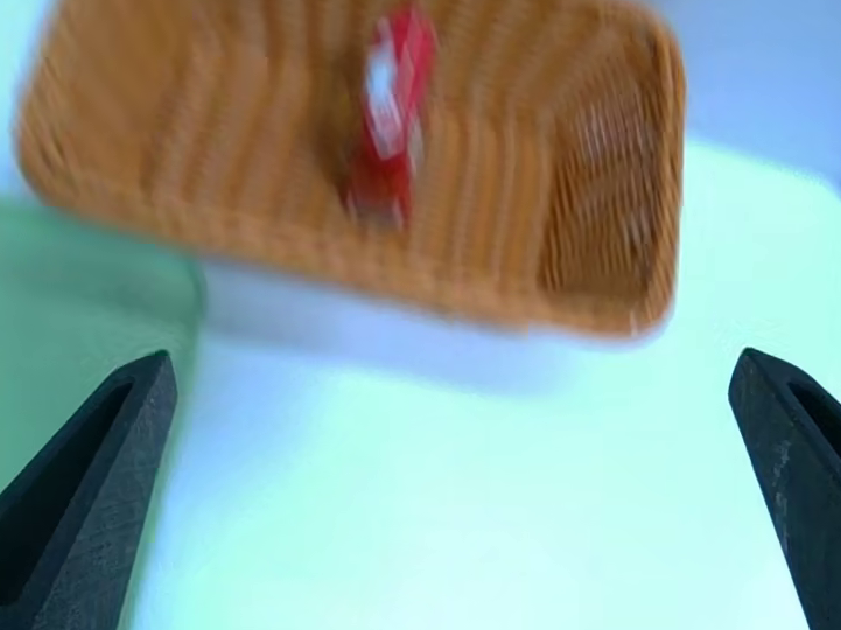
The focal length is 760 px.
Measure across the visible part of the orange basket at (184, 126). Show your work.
True span: about 30.3 cm
Opposite edges: (22, 106), (681, 167)
Apparent span = sqrt((681 - 22)^2 + (167 - 106)^2) = 662 px
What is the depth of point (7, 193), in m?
0.39
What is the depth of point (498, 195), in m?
0.45
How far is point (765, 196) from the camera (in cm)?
50.8
